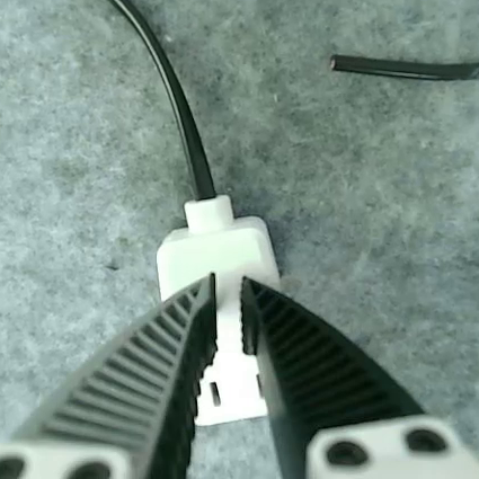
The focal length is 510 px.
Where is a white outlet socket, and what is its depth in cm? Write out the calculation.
Position in the image: (219, 255)
Endpoints: (204, 199), (244, 419)
Span in the image = sqrt((244 - 204)**2 + (419 - 199)**2) = 224 px
True span ~ 5.5 cm
Depth = focal length * true span / span in the image = 510 * 5.5 / 224 = 12.5 cm
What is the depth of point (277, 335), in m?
0.099
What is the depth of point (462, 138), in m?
0.119
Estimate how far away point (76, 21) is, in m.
0.115
